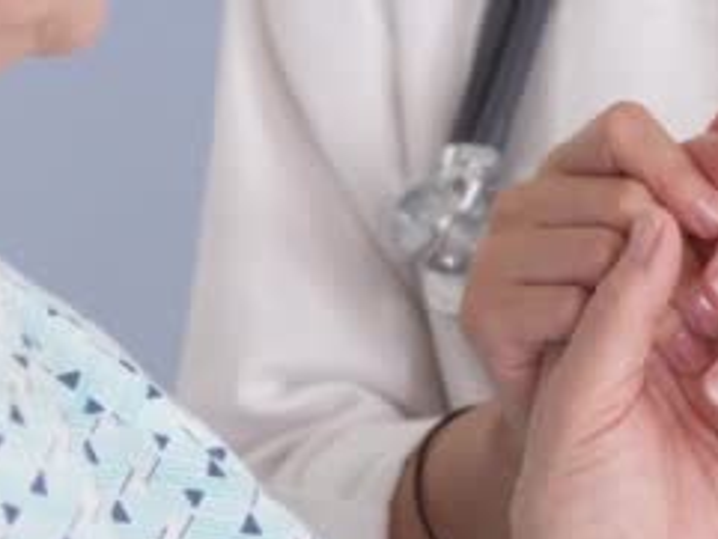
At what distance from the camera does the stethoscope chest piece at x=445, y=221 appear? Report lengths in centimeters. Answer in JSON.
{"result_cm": 122.9}
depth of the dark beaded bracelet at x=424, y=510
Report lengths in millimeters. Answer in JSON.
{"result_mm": 1214}
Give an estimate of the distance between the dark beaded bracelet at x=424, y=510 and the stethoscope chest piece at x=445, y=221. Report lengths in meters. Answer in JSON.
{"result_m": 0.097}
